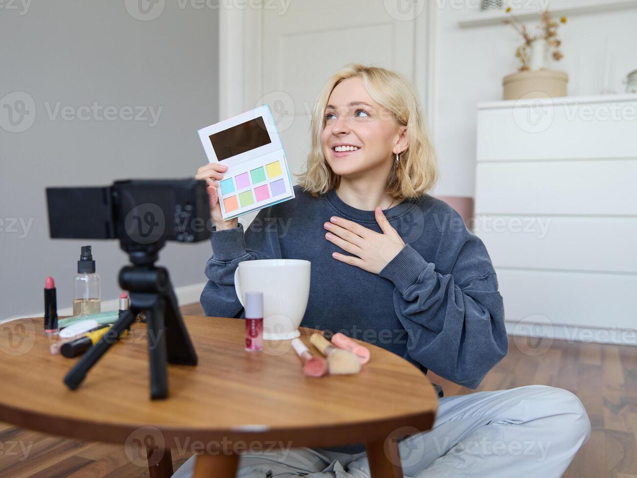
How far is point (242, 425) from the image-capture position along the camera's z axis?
45 cm

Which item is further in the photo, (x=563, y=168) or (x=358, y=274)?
(x=563, y=168)

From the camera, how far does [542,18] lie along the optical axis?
10.0 ft

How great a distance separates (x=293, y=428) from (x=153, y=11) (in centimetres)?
312

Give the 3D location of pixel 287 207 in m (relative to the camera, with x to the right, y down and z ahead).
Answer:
(-0.07, -0.07, 1.22)

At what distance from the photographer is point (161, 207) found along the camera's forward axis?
52 cm

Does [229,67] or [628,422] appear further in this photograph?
[229,67]

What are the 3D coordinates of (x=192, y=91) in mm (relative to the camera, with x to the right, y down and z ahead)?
(-784, -919, 3449)

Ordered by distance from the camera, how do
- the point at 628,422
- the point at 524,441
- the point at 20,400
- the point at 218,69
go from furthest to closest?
the point at 218,69 > the point at 628,422 > the point at 524,441 > the point at 20,400

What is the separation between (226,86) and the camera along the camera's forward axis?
3.72 meters

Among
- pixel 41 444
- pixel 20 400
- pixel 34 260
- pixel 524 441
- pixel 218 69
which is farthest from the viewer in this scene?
pixel 218 69

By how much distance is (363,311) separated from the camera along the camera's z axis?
107 centimetres

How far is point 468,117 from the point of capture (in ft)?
11.0

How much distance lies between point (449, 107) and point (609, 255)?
4.15 feet

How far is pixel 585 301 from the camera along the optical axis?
2.79 meters

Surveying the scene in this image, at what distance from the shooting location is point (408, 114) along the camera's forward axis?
4.12 ft

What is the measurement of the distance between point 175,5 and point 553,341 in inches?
111

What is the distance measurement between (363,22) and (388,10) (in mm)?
172

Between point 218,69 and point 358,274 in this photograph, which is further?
point 218,69

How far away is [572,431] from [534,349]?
72.5 inches

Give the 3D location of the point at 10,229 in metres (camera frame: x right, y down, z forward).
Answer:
(-1.28, -0.04, 2.29)

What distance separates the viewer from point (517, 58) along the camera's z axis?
3214mm

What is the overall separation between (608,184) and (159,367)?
2707 millimetres
